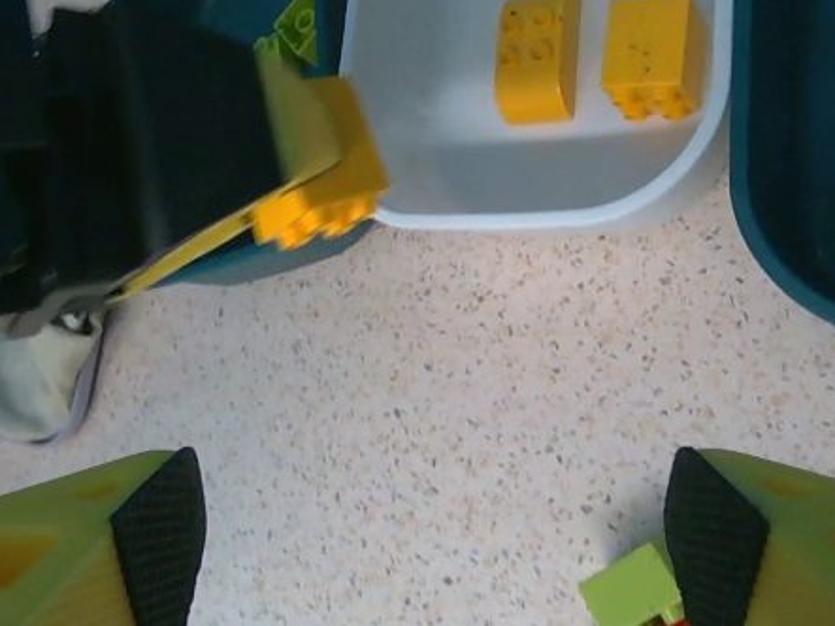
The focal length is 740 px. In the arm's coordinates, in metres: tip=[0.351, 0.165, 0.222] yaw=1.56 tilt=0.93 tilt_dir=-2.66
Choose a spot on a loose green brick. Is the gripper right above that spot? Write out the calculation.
Loose green brick: pixel (632, 593)
Going straight down, the gripper lands at: (746, 469)
Error right in the picture ≈ -0.035 m
Error up in the picture ≈ -0.038 m
Picture right, in the arm's axes = (cos(yaw), sin(yaw)) = (cos(1.56), sin(1.56)) = (0.011, 1.000)
Picture up, in the arm's axes = (-sin(yaw), cos(yaw)) = (-1.000, 0.011)
Move = error right × picture right + error up × picture up = -0.035 × (0.011, 1.000) + (-0.038) × (-1.000, 0.011) = (0.038, -0.035) m
New position = tip + move = (0.351, 0.165) + (0.038, -0.035) = (0.389, 0.130) m
Length of the move = √(0.038² + (-0.035)²) = 0.052 m
Lined up (within 0.02 m)? 0.052 ≥ 0.02, so no
